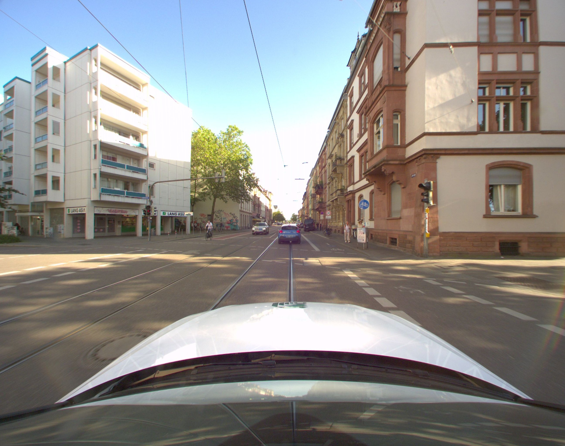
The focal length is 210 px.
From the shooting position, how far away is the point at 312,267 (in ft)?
24.2

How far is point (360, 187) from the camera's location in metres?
19.8

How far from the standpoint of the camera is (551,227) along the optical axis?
966cm

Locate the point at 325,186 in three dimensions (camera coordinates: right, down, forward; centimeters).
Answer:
(759, -684, 4136)

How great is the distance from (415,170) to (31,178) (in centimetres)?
3565

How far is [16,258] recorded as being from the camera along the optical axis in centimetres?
931

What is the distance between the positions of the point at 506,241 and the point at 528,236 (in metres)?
0.87

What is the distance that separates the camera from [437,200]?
9.72m

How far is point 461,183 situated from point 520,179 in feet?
9.47

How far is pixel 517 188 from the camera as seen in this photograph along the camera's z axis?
1009 centimetres

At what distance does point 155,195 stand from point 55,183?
947cm

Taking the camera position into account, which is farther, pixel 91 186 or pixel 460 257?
pixel 91 186

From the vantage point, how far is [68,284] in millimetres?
5331

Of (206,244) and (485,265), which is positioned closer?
(485,265)

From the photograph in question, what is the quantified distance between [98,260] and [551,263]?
697 inches

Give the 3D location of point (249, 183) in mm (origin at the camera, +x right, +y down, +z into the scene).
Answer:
(-6935, -7170, 39699)

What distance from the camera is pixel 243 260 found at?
865cm

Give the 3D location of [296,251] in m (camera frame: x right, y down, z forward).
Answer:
(0.56, 1.60, 11.42)

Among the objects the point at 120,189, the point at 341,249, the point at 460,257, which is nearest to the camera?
the point at 460,257

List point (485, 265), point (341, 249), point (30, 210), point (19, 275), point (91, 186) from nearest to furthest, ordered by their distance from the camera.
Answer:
point (19, 275) < point (485, 265) < point (341, 249) < point (91, 186) < point (30, 210)

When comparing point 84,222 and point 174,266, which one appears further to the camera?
point 84,222

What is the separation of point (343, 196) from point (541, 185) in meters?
16.0

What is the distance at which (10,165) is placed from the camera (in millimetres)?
28699
